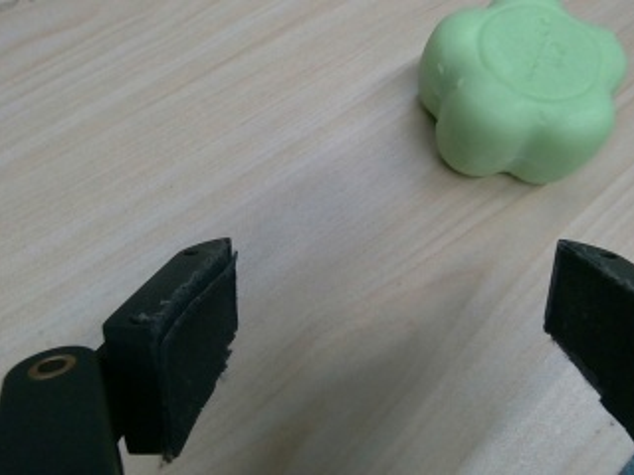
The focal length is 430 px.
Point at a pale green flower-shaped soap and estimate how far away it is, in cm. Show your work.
Pixel: (522, 68)
Edges: (421, 92), (613, 92)
Apparent size = 613 − 421 = 192 px
Actual size ≈ 6.0 cm
Distance = focal length × actual size / apparent size = 430 × 6.0 / 192 = 13.4 cm
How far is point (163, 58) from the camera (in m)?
0.164
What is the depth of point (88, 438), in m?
0.050
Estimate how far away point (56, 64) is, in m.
0.160
